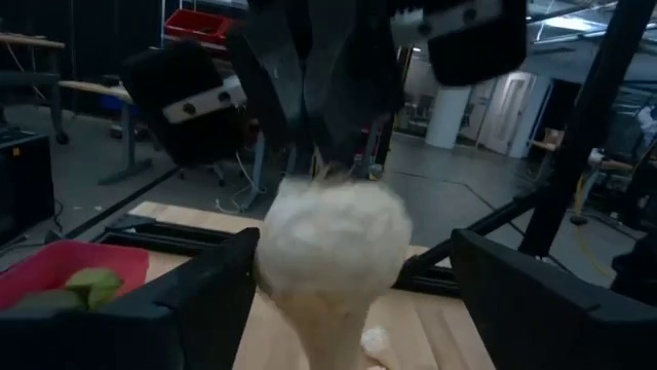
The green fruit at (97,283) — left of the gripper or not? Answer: yes
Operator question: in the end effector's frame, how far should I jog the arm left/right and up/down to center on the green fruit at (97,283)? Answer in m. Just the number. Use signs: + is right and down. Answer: (-0.296, 0.190)
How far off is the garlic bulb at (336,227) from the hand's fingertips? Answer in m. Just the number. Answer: 0.021
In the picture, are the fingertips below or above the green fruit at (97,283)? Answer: above
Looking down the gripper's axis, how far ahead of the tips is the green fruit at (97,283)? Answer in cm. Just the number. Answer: 24.0
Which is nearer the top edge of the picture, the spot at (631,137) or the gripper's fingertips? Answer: the spot at (631,137)
